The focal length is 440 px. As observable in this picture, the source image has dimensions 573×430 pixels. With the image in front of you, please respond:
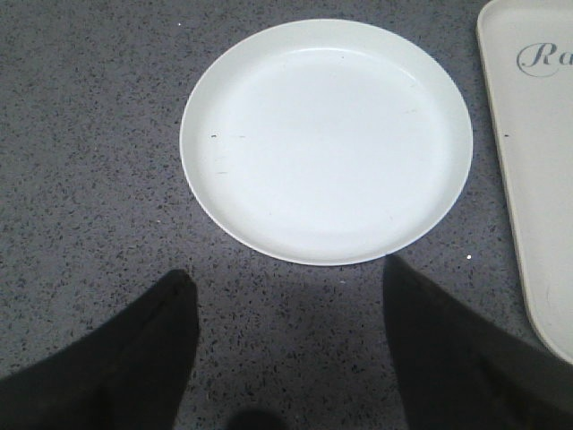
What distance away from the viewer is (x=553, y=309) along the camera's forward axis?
0.242 m

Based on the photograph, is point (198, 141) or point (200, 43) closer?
point (198, 141)

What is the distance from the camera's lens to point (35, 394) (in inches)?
2.51

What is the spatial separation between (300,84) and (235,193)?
0.097m

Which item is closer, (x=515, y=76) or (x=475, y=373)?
(x=475, y=373)

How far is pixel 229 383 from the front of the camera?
0.235 meters

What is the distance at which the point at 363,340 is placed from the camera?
0.241 meters

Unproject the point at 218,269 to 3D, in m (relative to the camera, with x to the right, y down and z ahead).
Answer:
(-0.041, 0.045, 0.264)

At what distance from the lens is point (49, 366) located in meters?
0.072

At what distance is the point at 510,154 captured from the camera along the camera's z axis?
0.286 metres

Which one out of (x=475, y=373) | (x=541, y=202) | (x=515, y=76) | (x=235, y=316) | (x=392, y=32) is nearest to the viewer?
(x=475, y=373)

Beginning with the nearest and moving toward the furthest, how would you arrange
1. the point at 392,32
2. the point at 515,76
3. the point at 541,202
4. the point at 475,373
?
1. the point at 475,373
2. the point at 541,202
3. the point at 515,76
4. the point at 392,32

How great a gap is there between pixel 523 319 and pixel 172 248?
0.205m

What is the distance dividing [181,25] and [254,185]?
0.529 feet

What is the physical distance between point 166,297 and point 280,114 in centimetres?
22.8

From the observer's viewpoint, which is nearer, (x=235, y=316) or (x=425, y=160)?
(x=235, y=316)

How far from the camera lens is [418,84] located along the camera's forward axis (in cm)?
30.5

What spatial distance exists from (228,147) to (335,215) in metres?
0.088

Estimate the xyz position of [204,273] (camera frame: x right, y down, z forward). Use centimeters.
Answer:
(-5.0, 4.7, 26.3)

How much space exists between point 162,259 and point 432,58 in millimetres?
238

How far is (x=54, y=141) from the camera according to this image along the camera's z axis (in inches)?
12.25

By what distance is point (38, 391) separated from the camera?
0.212 feet

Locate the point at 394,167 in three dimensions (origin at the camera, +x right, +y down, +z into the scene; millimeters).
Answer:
(69, -18, 285)
